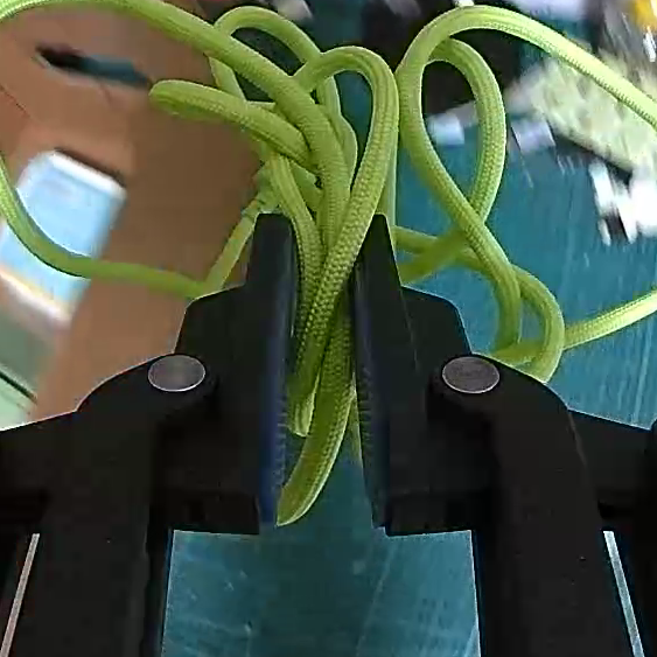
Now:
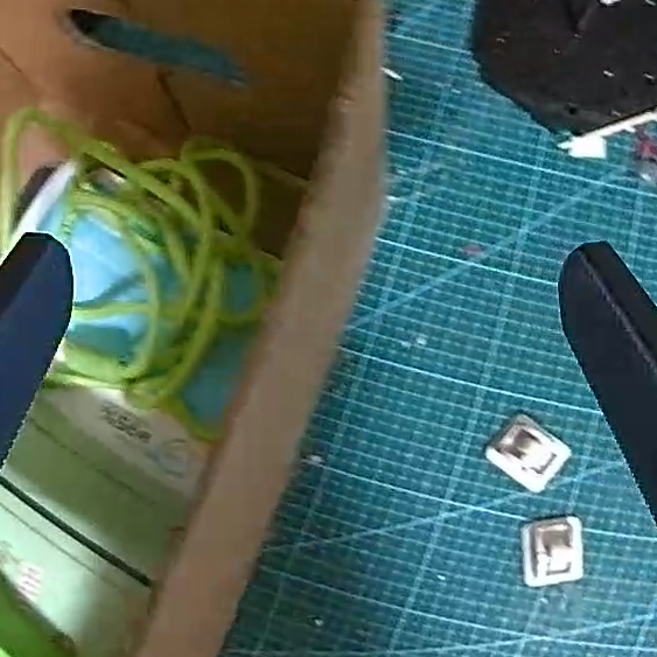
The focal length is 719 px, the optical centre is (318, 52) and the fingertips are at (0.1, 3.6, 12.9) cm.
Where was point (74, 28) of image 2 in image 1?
[46, 60]
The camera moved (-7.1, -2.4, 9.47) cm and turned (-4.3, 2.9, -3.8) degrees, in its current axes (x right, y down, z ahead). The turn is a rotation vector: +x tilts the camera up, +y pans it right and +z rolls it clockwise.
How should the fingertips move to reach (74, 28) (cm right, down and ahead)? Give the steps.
In image 1: (46, 60)
Lens distortion: too large to triangulate
Depth by eye ≈ 25.9 cm
Right of the camera ≈ -9.2 cm
Down from the camera ≈ -0.9 cm
From the fingertips = (right, down, depth) - fingertips = (-9.2, -0.9, 25.9) - (0.1, 3.6, 12.9) = (-9.3, -4.5, 13.0) cm
Between the fingers? no
